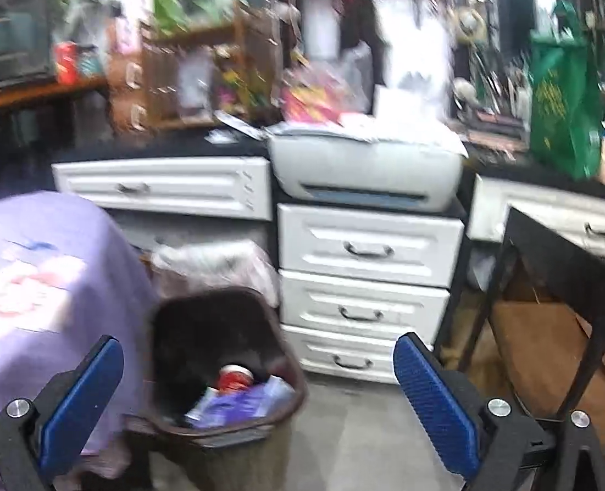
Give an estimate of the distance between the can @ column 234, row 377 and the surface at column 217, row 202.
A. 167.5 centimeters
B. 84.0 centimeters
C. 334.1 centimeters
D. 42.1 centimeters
D
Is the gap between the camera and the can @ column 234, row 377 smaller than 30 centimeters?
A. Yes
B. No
B
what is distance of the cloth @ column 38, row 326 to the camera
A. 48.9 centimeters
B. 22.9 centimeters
B
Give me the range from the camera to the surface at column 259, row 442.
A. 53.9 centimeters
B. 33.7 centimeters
B
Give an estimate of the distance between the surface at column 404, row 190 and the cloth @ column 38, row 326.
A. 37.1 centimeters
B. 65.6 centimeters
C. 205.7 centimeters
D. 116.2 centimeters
B
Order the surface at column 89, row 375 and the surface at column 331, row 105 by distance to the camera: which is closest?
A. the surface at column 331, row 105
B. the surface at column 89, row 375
B
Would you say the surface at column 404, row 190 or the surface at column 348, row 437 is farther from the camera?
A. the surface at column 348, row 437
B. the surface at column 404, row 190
A
